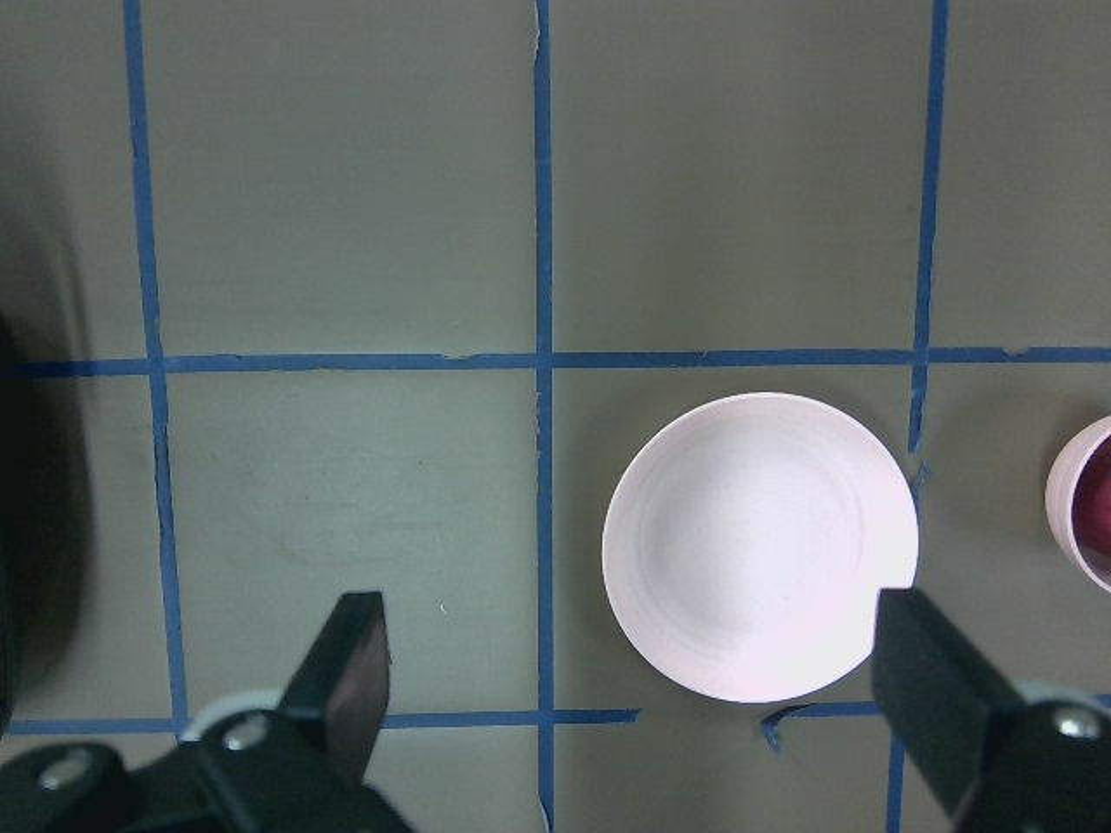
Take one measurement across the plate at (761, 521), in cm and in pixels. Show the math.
Physical span ≈ 19.7 cm
Opposite edges: (677, 680), (837, 409)
Span in pixels = √((837 − 677)² + (680 − 409)²) = 315 px
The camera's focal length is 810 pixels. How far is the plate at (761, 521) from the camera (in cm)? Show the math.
Distance = focal length × physical span / span in pixels = 810 × 19.7 / 315 = 50.7 cm
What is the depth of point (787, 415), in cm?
50.2
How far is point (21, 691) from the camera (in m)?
0.525
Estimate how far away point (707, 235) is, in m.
0.503
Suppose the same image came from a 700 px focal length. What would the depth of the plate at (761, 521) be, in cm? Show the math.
Distance = focal length × physical span / span in pixels = 700 × 19.7 / 315 = 43.8 cm
